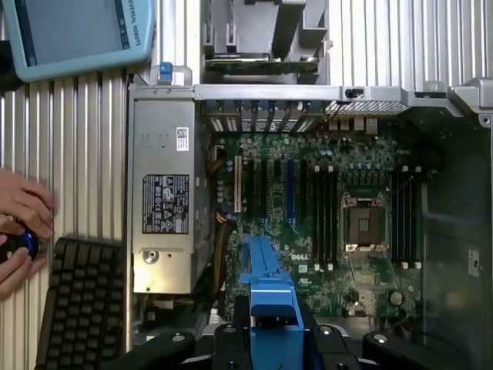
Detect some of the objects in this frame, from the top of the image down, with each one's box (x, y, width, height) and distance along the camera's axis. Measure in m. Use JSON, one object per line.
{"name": "light blue tablet", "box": [2, 0, 153, 82], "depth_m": 0.467}
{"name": "grey metal bracket", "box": [226, 0, 11, 52], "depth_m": 0.475}
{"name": "grey metal bracket", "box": [298, 11, 29, 38], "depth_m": 0.473}
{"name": "grey metal bracket", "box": [203, 23, 13, 30], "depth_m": 0.471}
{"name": "green motherboard", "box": [215, 123, 207, 195], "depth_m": 0.474}
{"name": "black keyboard", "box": [35, 238, 89, 132], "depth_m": 0.458}

